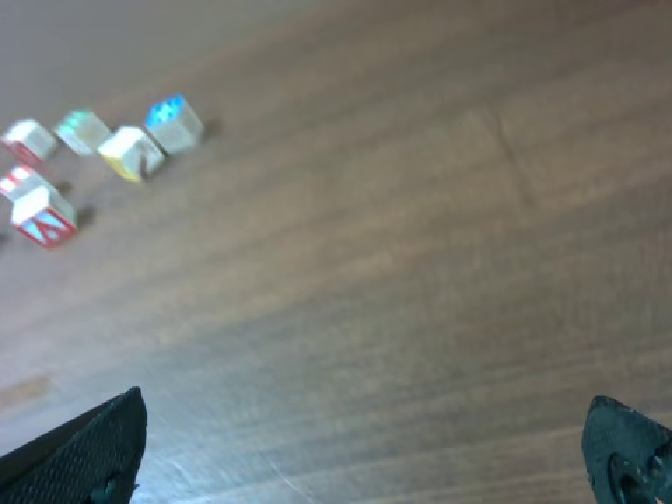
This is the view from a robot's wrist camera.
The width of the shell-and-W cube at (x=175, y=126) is 0.038 m.
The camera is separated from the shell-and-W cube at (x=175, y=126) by 0.367 m.
